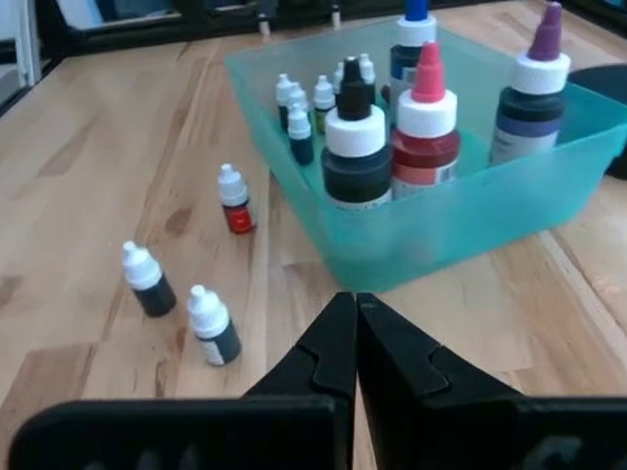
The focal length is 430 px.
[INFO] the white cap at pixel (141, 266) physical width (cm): 1.5
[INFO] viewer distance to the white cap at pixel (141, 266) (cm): 22.1
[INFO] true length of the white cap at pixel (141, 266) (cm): 2.7
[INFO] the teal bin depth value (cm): 20.9
